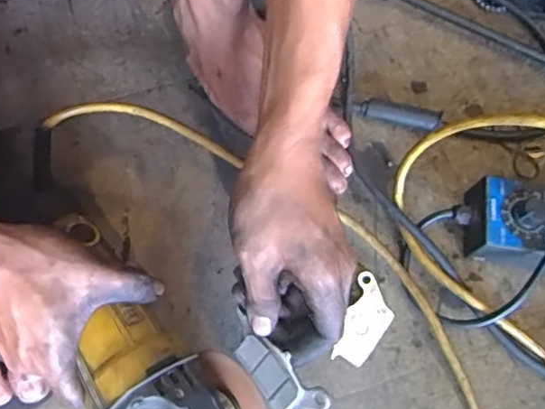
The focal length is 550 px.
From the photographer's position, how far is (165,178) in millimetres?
480

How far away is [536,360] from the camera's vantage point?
435 millimetres

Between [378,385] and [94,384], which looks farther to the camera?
[378,385]

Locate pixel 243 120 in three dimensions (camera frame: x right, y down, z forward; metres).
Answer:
(-0.023, -0.066, 0.430)

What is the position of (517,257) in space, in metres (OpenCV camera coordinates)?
(0.191, 0.041, 0.440)

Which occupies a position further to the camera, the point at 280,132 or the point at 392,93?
the point at 392,93

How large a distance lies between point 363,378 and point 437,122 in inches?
8.90

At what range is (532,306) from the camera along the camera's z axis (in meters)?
0.463

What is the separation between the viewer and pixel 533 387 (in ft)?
1.443

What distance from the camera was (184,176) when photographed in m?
0.479

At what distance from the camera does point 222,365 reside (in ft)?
1.242

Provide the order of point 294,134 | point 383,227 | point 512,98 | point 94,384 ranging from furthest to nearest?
point 512,98 → point 383,227 → point 94,384 → point 294,134

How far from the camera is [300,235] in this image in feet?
1.014

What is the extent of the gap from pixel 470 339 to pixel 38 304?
32.3 cm

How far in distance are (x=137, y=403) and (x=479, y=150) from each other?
0.359m

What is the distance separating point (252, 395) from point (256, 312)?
0.069 meters

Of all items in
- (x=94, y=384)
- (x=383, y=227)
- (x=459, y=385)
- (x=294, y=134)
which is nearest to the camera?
(x=294, y=134)

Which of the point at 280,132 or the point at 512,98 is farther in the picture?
the point at 512,98

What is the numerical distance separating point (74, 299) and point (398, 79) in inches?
13.94

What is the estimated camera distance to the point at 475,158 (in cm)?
50.0

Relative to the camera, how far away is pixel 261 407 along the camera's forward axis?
37.0 cm

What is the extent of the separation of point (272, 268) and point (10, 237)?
0.159m

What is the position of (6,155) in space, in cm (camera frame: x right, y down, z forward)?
(-23.2, -4.3, 47.3)
